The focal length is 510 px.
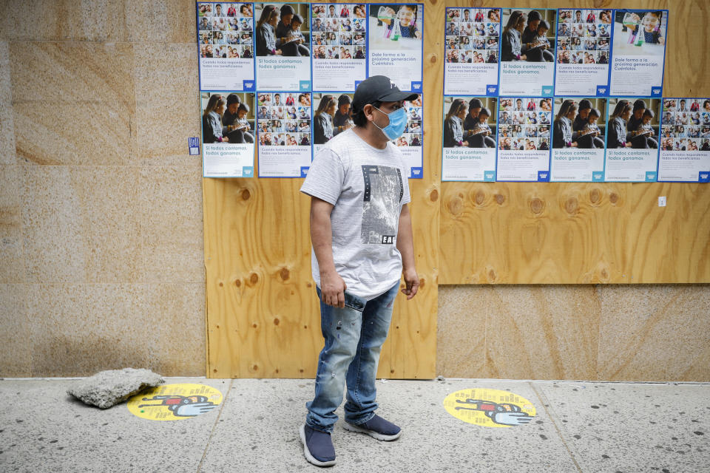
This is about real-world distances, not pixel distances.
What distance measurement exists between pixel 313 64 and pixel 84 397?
2.63 metres

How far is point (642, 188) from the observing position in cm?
356

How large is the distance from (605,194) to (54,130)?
3834mm

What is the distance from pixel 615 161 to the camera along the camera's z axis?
3525mm

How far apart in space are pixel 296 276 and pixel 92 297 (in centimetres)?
146

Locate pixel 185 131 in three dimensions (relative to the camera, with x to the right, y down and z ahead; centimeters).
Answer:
(-116, -72, 347)

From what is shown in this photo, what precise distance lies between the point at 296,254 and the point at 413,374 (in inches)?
47.8

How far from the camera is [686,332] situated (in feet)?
12.1

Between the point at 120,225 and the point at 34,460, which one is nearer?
the point at 34,460

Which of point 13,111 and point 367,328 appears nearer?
point 367,328

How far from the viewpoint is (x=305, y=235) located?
3527 mm

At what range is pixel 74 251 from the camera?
355 cm

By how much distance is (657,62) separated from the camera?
3.45 m

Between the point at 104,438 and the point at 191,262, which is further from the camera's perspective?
the point at 191,262

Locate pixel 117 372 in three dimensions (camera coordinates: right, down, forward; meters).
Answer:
(-1.63, 0.94, 3.47)

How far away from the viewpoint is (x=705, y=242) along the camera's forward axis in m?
3.63

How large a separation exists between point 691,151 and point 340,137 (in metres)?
2.59

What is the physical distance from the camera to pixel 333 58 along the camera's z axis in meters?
3.40

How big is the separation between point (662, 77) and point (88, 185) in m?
4.02

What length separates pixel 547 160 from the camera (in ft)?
11.6

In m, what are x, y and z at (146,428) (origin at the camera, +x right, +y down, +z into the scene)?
(-1.23, 1.14, 3.00)
